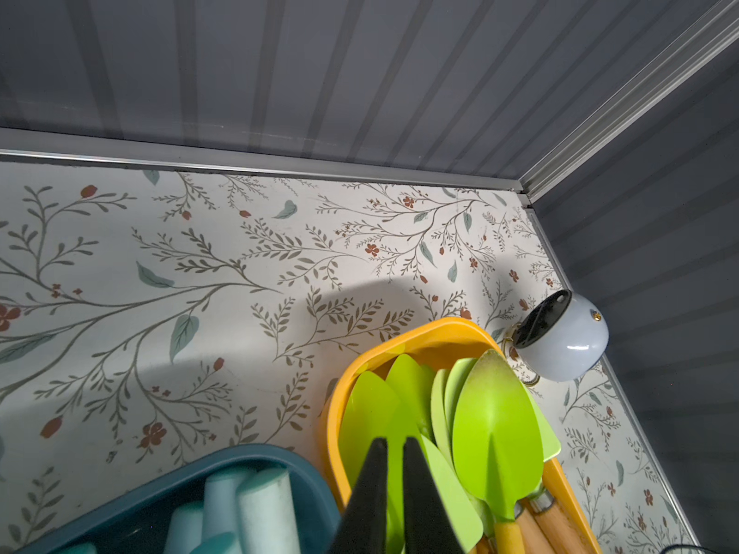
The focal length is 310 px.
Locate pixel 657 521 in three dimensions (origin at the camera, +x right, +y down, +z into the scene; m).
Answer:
(0.338, 0.268, 0.339)

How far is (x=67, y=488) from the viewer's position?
18.0cm

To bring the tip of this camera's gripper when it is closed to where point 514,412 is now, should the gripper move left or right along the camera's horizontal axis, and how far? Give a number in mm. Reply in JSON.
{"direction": "right", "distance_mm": 108}

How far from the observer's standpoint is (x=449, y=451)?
22.7cm

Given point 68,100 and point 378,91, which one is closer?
point 68,100

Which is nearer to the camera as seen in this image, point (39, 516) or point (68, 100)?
point (39, 516)

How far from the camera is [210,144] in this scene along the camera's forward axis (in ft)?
1.057

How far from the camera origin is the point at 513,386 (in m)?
0.243

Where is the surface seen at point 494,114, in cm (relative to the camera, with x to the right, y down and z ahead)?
(16.4, -19.8, 39.2)

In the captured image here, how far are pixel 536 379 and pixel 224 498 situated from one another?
0.327 metres

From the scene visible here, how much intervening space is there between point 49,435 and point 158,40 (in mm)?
246

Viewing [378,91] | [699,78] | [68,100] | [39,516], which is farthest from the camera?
[699,78]

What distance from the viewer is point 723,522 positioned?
1.257 ft

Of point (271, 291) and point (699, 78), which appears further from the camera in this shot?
point (699, 78)

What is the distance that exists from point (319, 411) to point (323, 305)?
8.2cm

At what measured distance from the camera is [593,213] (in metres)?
0.486

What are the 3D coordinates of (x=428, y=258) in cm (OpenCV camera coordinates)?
(7.1, -2.0, 35.9)

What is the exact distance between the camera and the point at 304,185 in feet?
1.071

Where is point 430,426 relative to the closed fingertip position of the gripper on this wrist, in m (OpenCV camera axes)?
(0.040, 0.057, 0.141)

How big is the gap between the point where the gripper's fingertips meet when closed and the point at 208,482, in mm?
131

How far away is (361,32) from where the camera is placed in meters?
0.262

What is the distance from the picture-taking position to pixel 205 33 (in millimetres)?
237

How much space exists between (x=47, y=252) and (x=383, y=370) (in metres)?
0.243

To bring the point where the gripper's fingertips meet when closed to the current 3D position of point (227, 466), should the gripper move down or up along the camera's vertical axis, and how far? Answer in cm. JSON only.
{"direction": "down", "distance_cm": 4.6}

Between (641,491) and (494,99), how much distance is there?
477mm

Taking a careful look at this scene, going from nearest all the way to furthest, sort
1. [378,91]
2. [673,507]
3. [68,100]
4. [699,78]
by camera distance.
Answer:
1. [68,100]
2. [378,91]
3. [699,78]
4. [673,507]

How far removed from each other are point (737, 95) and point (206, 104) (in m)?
0.588
